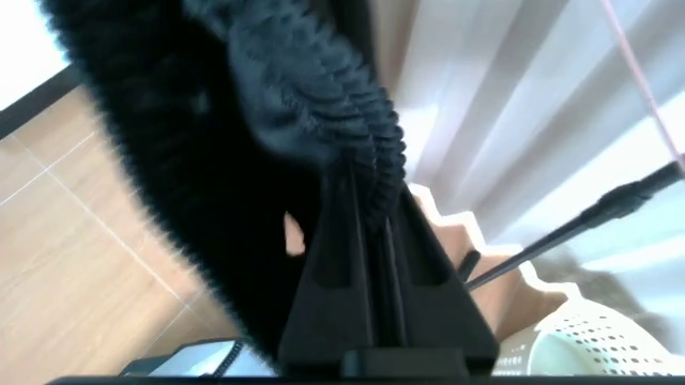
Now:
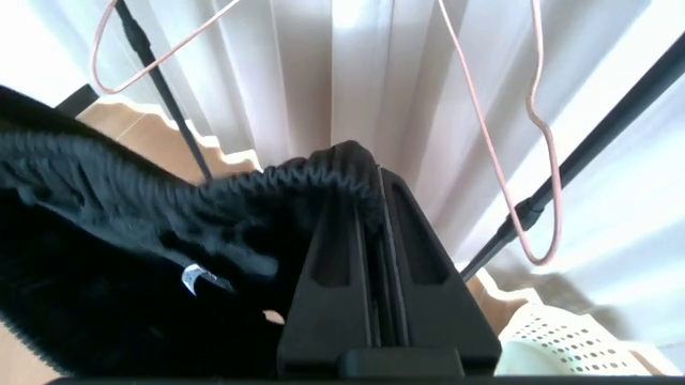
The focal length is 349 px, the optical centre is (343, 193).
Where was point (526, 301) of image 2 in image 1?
[564, 295]
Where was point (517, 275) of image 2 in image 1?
[565, 267]
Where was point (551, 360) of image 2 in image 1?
[583, 358]
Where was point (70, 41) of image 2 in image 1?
out of view
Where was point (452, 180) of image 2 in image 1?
[512, 159]
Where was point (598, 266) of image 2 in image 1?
[661, 272]
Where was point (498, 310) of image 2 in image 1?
[533, 301]
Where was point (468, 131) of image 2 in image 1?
[546, 107]
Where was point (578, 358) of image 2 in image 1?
[615, 361]
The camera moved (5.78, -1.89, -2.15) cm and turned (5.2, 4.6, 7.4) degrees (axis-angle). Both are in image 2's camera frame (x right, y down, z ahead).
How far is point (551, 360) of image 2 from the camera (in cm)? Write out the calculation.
Match in image 1: (583, 358)
Lens distortion: small
Corrected for the turn = (583, 358) rotated by (-5.2, -4.6, -7.4) degrees = (574, 357)
Shift in x = 574 - 551 = 23 px
Pixels from centre = 574 - 343 = 231 px
Depth = (focal length × move right - pixels from centre × move ahead) / shift = (349 × 5.78 - 231 × (-2.15)) / 23 = (2017.22 - (-496.65)) / 23 = 2513.87 / 23 = 109.3 cm
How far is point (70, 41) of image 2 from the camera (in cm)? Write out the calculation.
Match in image 1: out of view, so can't triangulate
Estimated depth ≈ 137.7 cm
